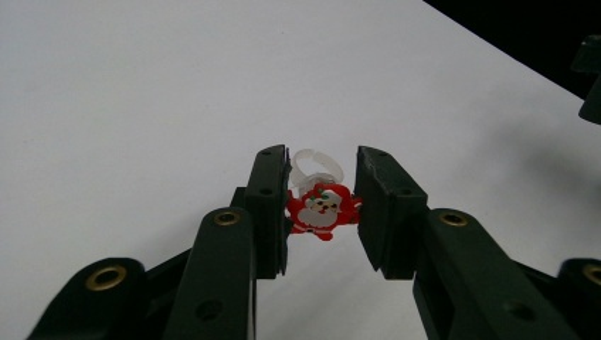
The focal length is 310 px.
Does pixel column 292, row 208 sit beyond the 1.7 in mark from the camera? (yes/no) Yes
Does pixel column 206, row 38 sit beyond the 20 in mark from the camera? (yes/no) No
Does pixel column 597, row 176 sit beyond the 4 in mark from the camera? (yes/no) Yes
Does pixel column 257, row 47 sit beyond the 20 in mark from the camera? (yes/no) No
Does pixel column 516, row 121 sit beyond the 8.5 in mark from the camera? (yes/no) Yes
